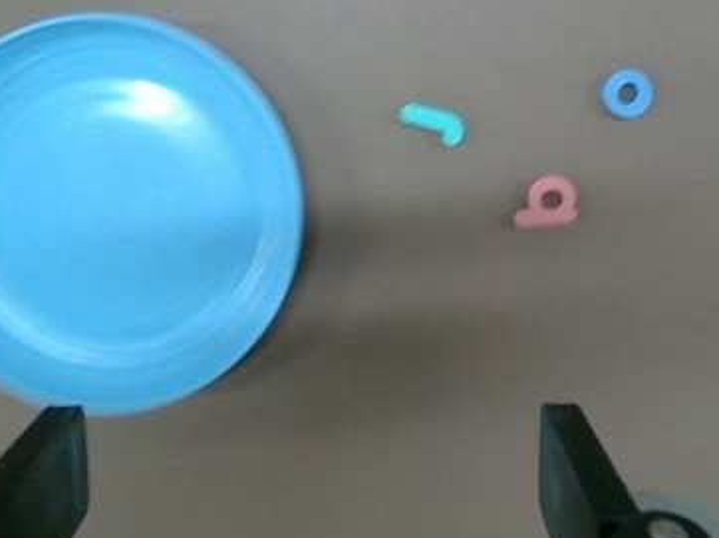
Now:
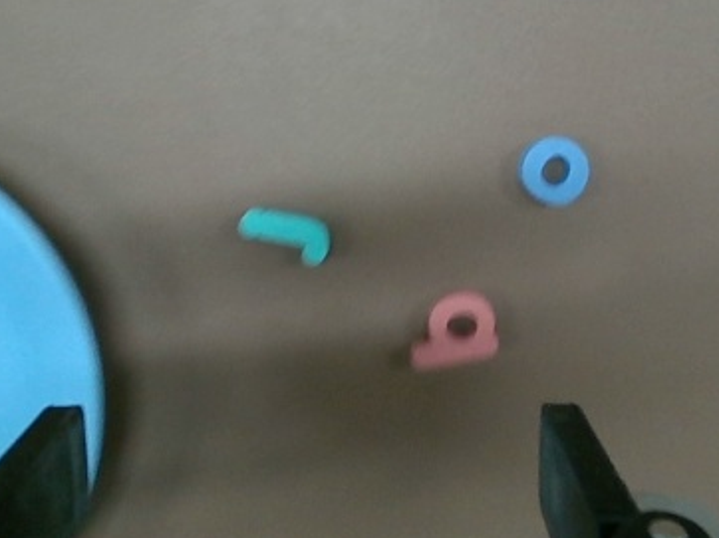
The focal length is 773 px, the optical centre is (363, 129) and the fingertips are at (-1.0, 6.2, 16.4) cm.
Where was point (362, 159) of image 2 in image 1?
[490, 73]
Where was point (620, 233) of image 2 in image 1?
[671, 143]
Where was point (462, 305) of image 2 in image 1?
[553, 184]
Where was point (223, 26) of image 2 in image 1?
out of view
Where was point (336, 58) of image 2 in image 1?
[477, 0]
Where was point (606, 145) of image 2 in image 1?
[667, 79]
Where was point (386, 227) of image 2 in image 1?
[504, 123]
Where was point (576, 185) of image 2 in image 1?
[642, 105]
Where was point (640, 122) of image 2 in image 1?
[692, 64]
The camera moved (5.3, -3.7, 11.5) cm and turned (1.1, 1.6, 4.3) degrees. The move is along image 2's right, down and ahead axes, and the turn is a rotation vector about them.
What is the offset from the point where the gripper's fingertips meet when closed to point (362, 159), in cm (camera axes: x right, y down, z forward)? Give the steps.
Same point in image 1: (490, 73)
Lens distortion: small
Corrected for the turn = (490, 73) rotated by (-1.1, -1.6, -4.3) degrees = (464, 80)
Disparity in x = 464 - 362 = 102 px
Pixels from centre = 464 - 363 = 101 px
Depth = (focal length * move right - pixels from centre * move ahead) / disparity = (773 * 5.3 - 101 * 11.5) / 102 = (4096.9 - 1161.5) / 102 = 2935.4 / 102 = 28.8 cm
Right of the camera = (x - centre x) * depth / focal length = (362 - 363) * 28.8 / 773 = 0.0 cm
Down from the camera = (y - centre y) * depth / focal length = (159 - 129) * 28.8 / 773 = 1.1 cm
From the fingertips = (right, down, depth) - fingertips = (0.0, 1.1, 28.8) - (-1.0, 6.2, 16.4) = (1.0, -5.1, 12.4) cm
If I closed now, would that point be between the fingertips? no
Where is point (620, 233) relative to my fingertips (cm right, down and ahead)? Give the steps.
Same point in image 1: (671, 143)
Lens distortion: small
Corrected for the turn = (671, 143) rotated by (-1.1, -1.6, -4.3) degrees = (647, 136)
Disparity in y = 136 - 233 = -97 px
Pixels from centre = 136 - 129 = 7 px
Depth = (focal length * move down - pixels from centre * move ahead) / disparity = (773 * (-3.7) - 7 * 11.5) / (-97) = (-2860.1 - 80.5) / (-97) = -2940.6 / (-97) = 30.3 cm
Right of the camera = (x - centre x) * depth / focal length = (620 - 363) * 30.3 / 773 = 10.1 cm
Down from the camera = (y - centre y) * depth / focal length = (233 - 129) * 30.3 / 773 = 4.1 cm
From the fingertips = (right, down, depth) - fingertips = (10.1, 4.1, 30.3) - (-1.0, 6.2, 16.4) = (11.1, -2.1, 13.9) cm
If I closed now, would that point be between the fingertips? no
